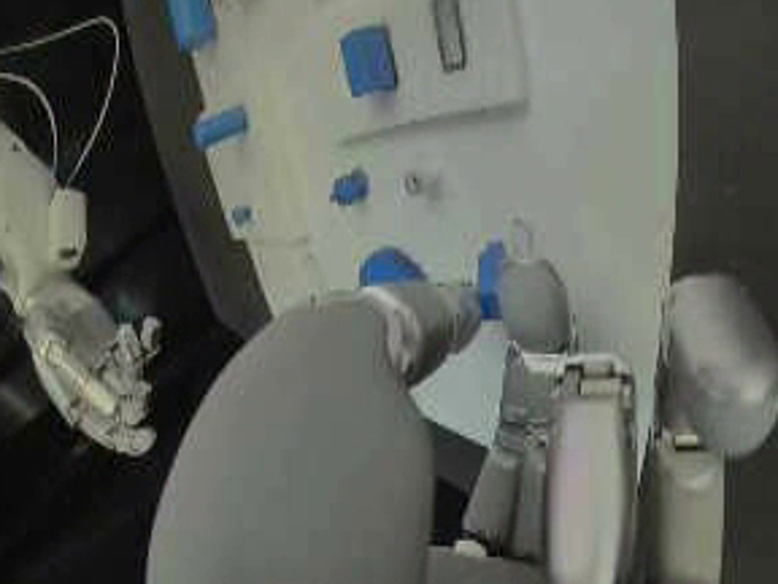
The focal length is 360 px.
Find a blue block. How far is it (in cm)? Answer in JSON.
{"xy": [368, 55], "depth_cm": 12.9}
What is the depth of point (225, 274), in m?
0.458
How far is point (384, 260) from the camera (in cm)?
19.7
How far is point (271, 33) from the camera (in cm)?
18.2
